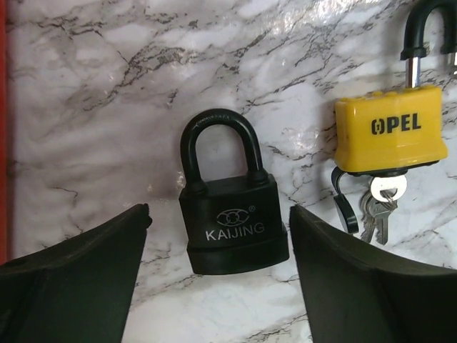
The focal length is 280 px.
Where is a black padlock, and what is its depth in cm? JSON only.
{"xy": [237, 234], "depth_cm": 14.8}
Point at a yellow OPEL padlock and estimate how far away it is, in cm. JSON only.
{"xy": [388, 130], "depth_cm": 12.9}
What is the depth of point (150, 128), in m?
0.154
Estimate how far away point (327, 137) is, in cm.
15.7
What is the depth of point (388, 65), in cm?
14.4
